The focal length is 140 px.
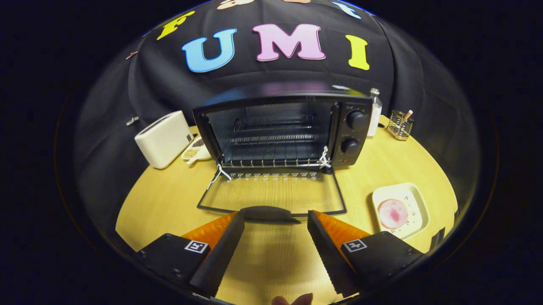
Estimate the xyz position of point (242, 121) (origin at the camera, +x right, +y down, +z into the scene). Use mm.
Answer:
(-98, -124, 393)

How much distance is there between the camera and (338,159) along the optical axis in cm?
27.9

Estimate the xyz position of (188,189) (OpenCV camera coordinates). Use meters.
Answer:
(-0.224, 0.092, 0.299)

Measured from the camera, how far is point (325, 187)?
277 millimetres

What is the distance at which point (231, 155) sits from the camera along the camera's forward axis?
32.5 cm

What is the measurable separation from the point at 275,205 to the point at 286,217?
0.04 m

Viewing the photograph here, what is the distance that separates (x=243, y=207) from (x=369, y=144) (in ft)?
1.38

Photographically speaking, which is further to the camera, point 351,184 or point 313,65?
point 313,65

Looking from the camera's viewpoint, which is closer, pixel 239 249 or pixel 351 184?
pixel 239 249

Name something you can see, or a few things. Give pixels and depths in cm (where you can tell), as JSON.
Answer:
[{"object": "food", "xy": [392, 213]}, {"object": "toaster oven", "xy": [279, 126]}, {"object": "door handle", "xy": [270, 213], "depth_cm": 22.1}]

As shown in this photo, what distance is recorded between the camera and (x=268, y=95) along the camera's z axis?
19.7 cm

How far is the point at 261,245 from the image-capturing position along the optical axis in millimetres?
188

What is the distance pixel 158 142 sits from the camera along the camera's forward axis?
0.33m

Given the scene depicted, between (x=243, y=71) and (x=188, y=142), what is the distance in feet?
1.47

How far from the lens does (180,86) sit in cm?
51.6

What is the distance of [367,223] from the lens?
18.9 cm

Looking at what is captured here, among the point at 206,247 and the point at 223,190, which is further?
the point at 223,190

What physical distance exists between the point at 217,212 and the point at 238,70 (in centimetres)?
66.8
